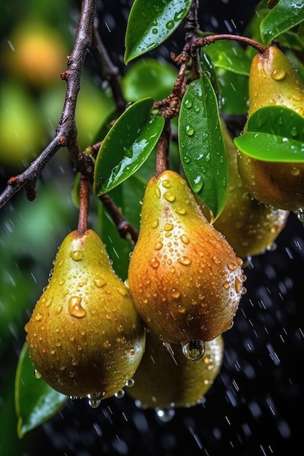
How long is the blushing orange pear located at x=181, y=266 please in centimetres? Answer: Around 9 centimeters
the green leaf located at x=203, y=144, width
Give it in centimetres. Answer: Around 2 centimeters
Length of the pear stem located at x=83, y=205 (longest side) in centimetres? Answer: Around 3 centimeters
